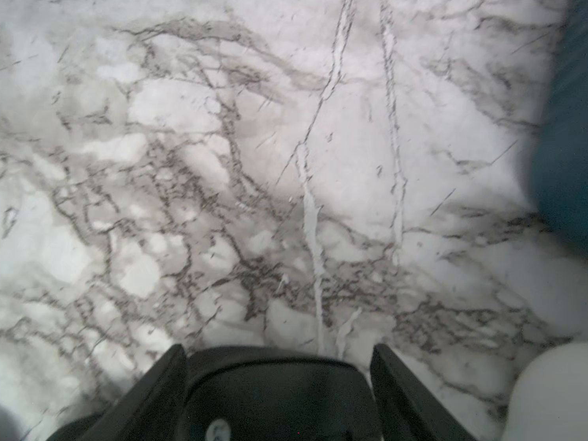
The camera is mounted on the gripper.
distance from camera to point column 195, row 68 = 158 millimetres
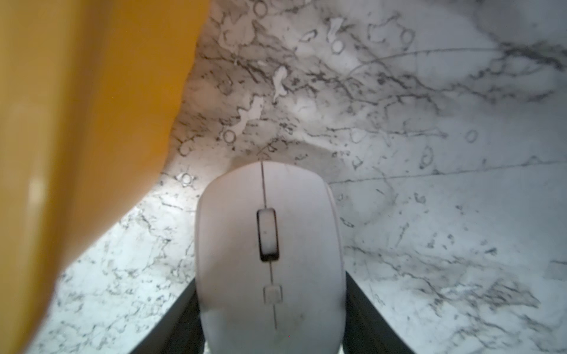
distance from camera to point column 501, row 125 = 93 millimetres
